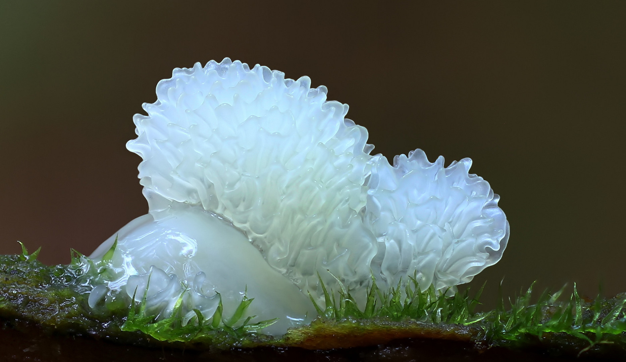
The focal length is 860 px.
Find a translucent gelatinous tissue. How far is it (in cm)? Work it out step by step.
Pixel: (288, 202)
Edge pixels: (141, 180), (507, 233)
Apparent span = √((507 − 141)² + (233 − 180)²) = 370 px
Actual span ≈ 2.2 cm
Depth = focal length × actual span / apparent span = 860 × 2.2 / 370 = 5.1 cm
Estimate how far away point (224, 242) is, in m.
0.052
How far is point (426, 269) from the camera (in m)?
0.051
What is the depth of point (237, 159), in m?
0.050
